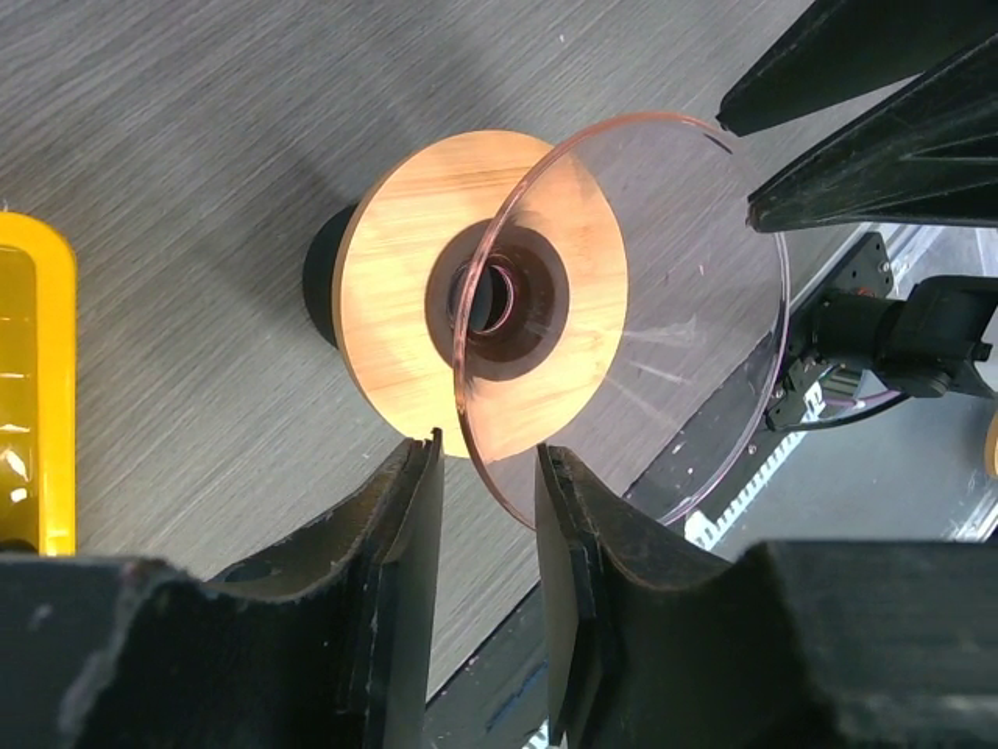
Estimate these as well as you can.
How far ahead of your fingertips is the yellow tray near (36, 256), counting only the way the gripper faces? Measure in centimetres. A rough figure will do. Estimated 9 centimetres.
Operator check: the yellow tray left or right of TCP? left
